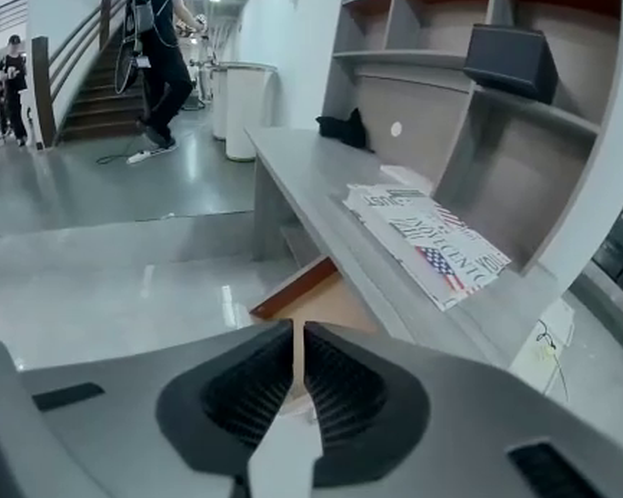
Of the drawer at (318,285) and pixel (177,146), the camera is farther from pixel (177,146).
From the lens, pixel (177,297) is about 96.7 cm away.
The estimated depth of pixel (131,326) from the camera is 79.2 cm.
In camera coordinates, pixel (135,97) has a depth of 194.9 cm.
